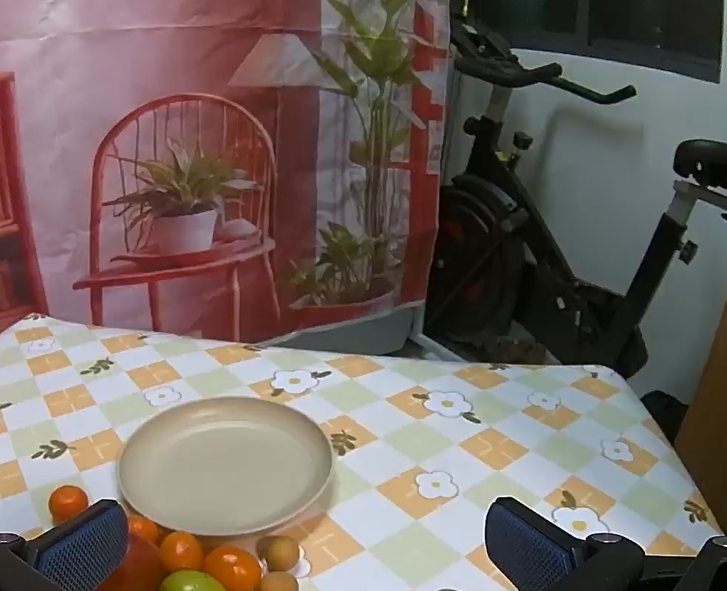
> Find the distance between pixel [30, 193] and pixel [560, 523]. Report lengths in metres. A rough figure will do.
0.98 m.
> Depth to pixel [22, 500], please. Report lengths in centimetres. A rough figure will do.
41 cm.
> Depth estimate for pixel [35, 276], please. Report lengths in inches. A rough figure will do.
36 in.
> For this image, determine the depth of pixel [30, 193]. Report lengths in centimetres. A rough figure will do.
87 cm.
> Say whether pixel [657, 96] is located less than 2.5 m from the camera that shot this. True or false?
True.
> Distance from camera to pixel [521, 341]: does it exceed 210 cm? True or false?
False.
